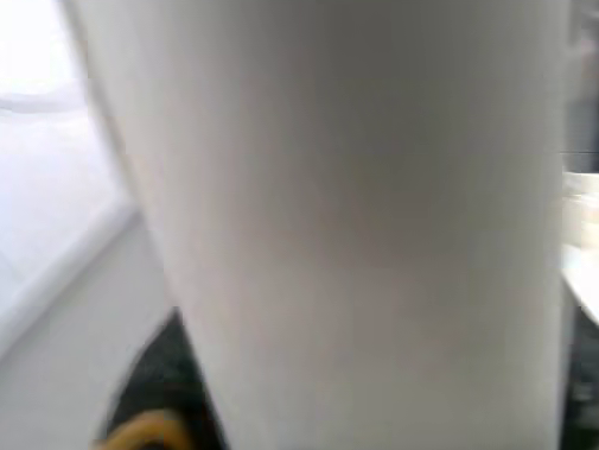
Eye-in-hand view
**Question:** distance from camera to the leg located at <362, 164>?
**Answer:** 50 mm

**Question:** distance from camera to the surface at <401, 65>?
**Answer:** 47 mm

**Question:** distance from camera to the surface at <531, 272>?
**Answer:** 58 mm

